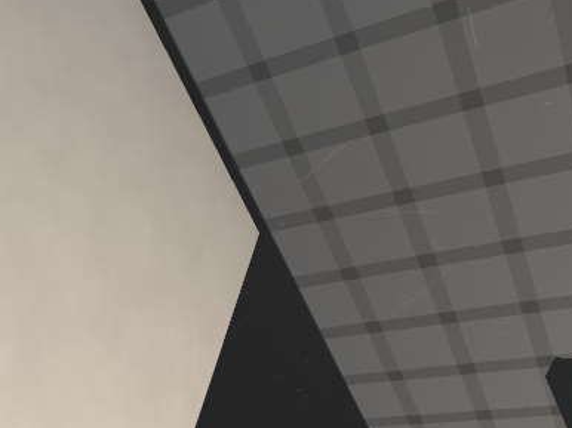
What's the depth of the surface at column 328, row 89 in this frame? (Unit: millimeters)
Approximately 286 millimeters.
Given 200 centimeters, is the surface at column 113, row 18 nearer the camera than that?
Yep
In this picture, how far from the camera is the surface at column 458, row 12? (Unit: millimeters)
Around 257 millimeters.
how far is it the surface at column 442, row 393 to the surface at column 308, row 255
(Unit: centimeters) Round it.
The distance is about 13 centimeters.
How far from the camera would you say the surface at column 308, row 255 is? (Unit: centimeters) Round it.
Its depth is about 35 centimeters.
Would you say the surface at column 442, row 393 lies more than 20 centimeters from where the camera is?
Yep
